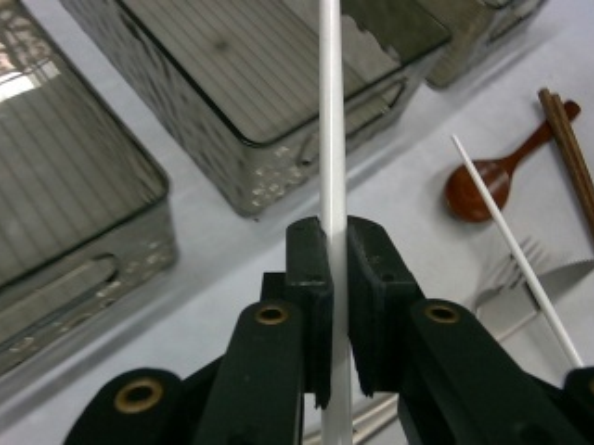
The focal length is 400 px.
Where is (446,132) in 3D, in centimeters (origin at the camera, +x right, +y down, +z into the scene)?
(11.4, -6.9, 30.8)

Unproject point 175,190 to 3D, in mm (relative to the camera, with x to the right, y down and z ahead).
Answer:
(-75, -20, 250)

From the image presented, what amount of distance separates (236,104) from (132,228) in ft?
0.483

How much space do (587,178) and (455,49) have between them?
0.137 metres

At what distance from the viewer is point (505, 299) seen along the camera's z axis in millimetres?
240

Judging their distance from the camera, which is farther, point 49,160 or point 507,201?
point 507,201

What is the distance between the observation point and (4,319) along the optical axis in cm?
15.3

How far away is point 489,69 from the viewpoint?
34.7 cm

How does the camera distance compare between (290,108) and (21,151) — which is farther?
(290,108)

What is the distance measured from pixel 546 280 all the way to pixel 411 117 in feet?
0.484

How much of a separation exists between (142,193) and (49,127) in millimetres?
75

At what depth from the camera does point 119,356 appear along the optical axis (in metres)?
0.204

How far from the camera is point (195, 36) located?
0.305 meters

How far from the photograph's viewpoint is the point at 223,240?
24.1cm

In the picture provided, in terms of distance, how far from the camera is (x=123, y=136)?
0.184 meters

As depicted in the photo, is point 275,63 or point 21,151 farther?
point 275,63

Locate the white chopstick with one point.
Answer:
(333,139)

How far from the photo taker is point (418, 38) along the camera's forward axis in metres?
0.253
